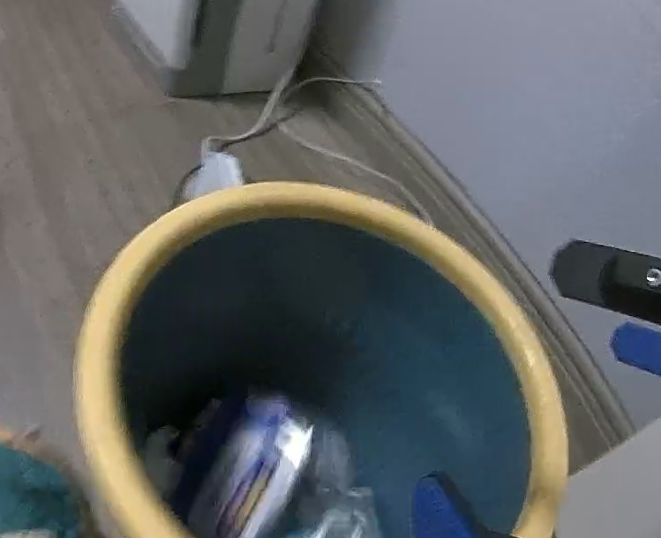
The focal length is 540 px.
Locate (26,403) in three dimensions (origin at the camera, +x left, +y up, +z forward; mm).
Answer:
(291, -127, 456)

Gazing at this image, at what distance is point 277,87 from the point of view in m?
0.863

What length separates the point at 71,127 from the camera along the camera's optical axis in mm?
756

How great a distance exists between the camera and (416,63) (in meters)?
0.701

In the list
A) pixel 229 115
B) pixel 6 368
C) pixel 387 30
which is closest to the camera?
pixel 6 368

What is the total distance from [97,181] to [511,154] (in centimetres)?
53.9

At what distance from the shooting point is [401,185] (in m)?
0.779

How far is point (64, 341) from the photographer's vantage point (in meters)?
0.516

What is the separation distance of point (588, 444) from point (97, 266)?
0.625m

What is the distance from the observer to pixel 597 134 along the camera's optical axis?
52.6 cm

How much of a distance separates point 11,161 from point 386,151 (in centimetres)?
53.8

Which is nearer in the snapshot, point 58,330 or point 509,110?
point 58,330

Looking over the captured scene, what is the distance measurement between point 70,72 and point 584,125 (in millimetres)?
829

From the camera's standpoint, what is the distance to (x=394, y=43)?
71.9cm

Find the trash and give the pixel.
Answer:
(274, 495)

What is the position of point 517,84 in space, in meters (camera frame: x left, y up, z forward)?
(-0.227, 0.216, 0.590)

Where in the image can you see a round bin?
(106, 318)

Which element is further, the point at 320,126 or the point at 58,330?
the point at 320,126

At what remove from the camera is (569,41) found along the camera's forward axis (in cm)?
52.0
